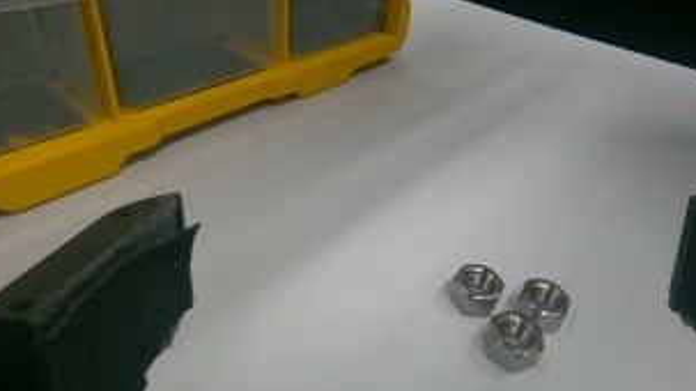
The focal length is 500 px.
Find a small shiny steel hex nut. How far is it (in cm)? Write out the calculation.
Position in the image: (543, 300)
Endpoints: (522, 294), (563, 314)
Size in pixels = √((563 − 522)² + (314 − 294)²) = 46 px
True size ≈ 1.9 cm
Depth = focal length × true size ÷ size in pixels = 500 × 1.9 ÷ 46 = 20.7 cm
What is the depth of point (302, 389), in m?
0.18
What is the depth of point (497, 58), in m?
0.48
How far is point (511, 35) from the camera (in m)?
0.54
